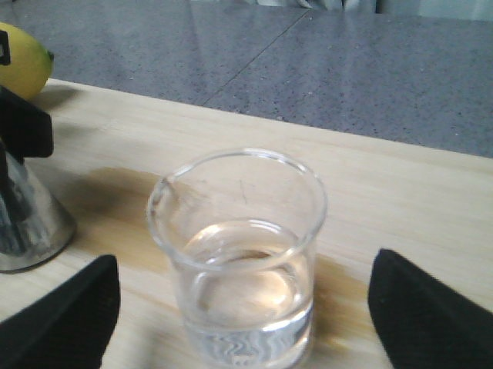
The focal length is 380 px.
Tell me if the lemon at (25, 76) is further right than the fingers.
No.

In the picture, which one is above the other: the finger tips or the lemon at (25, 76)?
The lemon at (25, 76).

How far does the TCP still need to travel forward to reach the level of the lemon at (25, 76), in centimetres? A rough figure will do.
18

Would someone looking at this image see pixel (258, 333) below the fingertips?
Yes.

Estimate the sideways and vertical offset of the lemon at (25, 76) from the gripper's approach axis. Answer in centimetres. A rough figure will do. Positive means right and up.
[-15, 4]

